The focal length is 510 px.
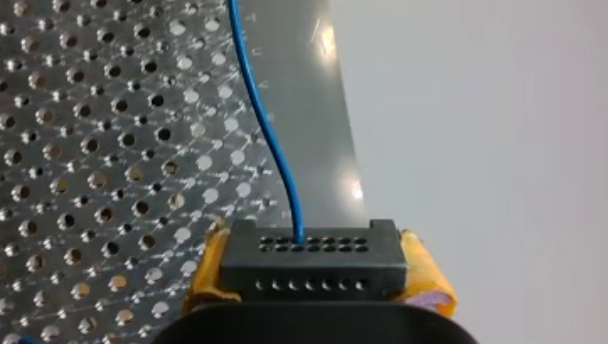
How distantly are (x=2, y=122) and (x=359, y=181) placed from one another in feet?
0.674

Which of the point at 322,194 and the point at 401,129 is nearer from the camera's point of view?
the point at 322,194

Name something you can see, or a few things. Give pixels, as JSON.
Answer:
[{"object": "blue cable", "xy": [261, 108]}, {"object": "black connector", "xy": [314, 262]}]

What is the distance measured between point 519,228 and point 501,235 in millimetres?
15

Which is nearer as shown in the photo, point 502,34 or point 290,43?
point 290,43

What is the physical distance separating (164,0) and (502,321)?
30.3 cm

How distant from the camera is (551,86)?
36.0 cm

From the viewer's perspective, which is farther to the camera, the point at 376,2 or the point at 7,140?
the point at 376,2

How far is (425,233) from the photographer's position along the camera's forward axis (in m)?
0.340

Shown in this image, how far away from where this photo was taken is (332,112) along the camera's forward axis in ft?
1.026

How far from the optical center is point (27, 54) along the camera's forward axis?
0.281 meters

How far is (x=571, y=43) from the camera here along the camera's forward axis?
1.191ft

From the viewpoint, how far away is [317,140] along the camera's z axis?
311mm

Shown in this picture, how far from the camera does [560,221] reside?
36.1 cm

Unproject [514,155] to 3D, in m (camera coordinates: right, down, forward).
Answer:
(0.146, -0.011, 0.354)

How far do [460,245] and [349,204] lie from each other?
90 millimetres

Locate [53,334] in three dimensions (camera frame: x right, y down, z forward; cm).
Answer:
(-13.9, 9.0, 28.2)

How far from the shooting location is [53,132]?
0.927 feet
